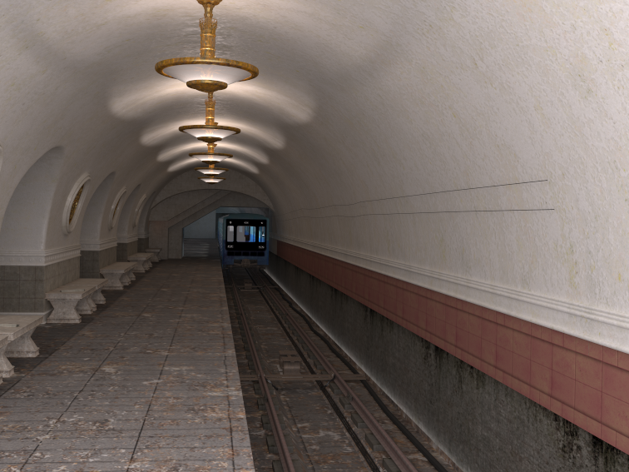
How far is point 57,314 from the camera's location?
1248 cm

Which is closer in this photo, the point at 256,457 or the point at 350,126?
the point at 256,457

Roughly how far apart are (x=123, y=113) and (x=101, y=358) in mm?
4666

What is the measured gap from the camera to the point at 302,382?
44.4 ft

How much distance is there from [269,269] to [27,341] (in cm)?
2845

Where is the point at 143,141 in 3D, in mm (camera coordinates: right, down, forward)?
(-3846, -2114, 16504)

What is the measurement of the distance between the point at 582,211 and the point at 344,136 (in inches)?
251

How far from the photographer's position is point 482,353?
7.65m

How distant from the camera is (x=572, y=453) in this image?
5.95 metres

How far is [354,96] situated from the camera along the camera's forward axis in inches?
365

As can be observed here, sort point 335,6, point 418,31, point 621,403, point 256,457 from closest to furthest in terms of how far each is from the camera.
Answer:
1. point 621,403
2. point 418,31
3. point 335,6
4. point 256,457

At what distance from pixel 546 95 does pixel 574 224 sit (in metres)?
1.02

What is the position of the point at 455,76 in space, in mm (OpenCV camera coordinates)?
(1217, -1380, 6369)

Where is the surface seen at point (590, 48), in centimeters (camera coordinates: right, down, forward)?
(165, -112, 443)

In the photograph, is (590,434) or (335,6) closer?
(590,434)

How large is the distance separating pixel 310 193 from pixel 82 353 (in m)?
9.88

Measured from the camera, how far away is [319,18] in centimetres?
727

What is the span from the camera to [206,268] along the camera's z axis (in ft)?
88.6

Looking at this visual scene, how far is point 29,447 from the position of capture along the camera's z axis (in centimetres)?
577

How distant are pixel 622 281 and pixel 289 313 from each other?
705 inches

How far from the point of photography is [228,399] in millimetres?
7431

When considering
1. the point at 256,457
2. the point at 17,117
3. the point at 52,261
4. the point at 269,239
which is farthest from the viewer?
the point at 269,239

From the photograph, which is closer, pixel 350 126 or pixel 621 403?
pixel 621 403
